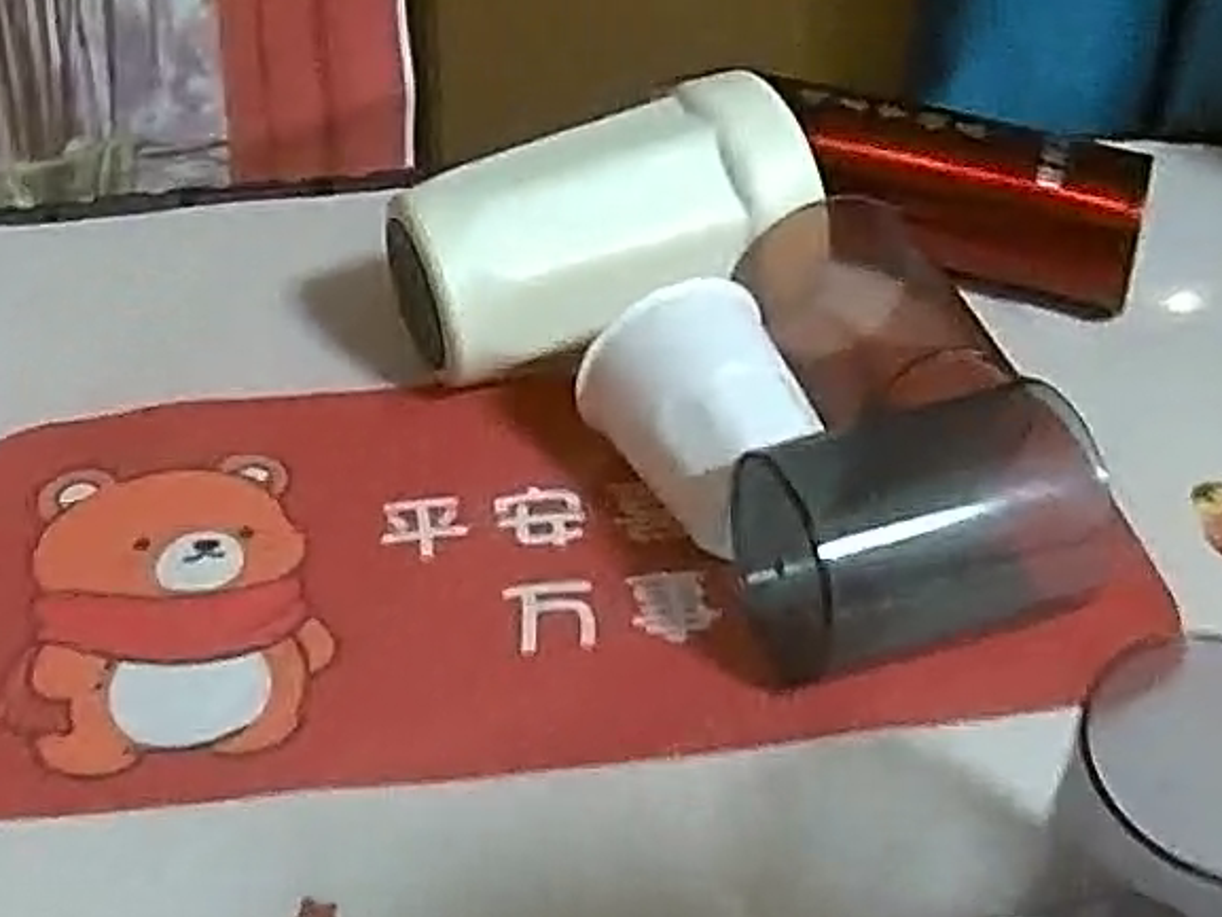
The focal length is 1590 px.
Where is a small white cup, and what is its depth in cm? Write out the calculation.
Location: (687, 382)
Endpoints: (636, 469), (772, 344)
Apparent span = √((772 - 636)² + (469 - 344)²) = 185 px
Physical span ≈ 5.4 cm
Depth = focal length · physical span / apparent span = 1590 · 5.4 / 185 = 46.4 cm
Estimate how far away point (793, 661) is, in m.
0.419
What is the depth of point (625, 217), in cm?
49.4
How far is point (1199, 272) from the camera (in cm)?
57.8
